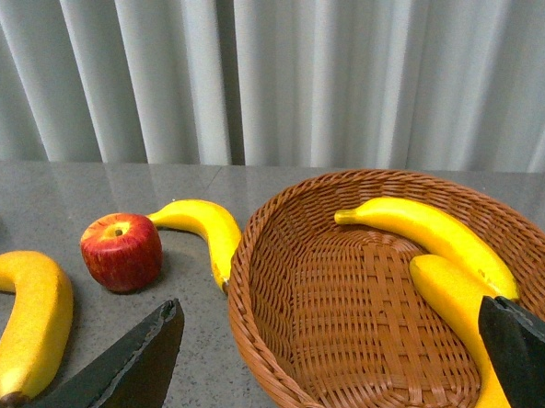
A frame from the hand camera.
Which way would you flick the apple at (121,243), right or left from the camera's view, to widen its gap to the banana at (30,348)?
right
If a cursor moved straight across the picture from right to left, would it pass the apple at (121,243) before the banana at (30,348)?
yes
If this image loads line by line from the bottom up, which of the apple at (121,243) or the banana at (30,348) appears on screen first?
the banana
